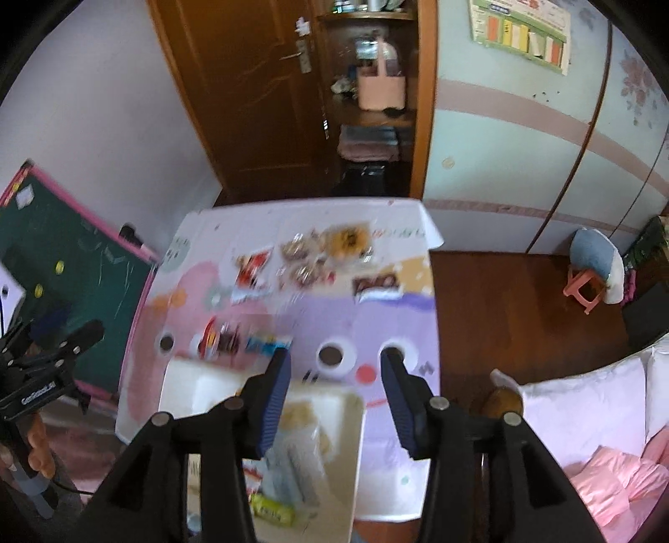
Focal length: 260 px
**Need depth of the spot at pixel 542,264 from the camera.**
The camera sees the spot at pixel 542,264 at a depth of 1187 mm.

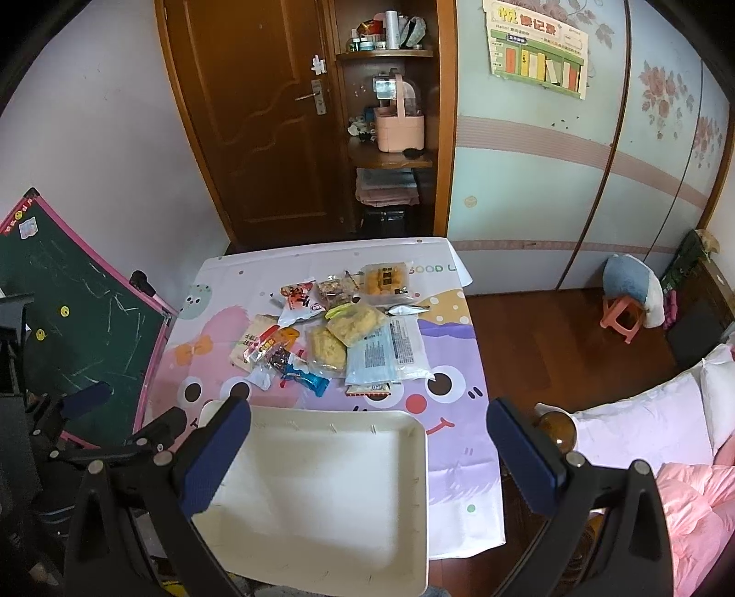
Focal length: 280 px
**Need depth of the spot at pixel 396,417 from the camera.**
The camera sees the spot at pixel 396,417 at a depth of 357 mm.

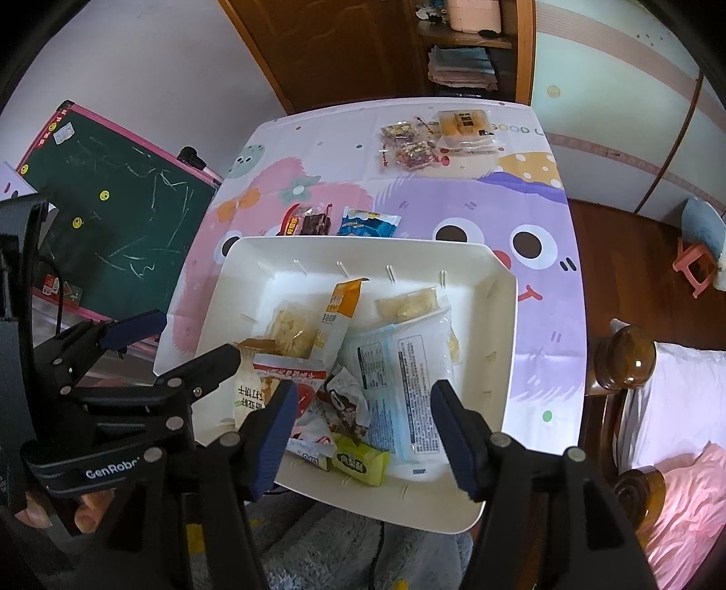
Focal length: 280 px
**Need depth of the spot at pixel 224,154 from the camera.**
The camera sees the spot at pixel 224,154 at a depth of 1052 mm.

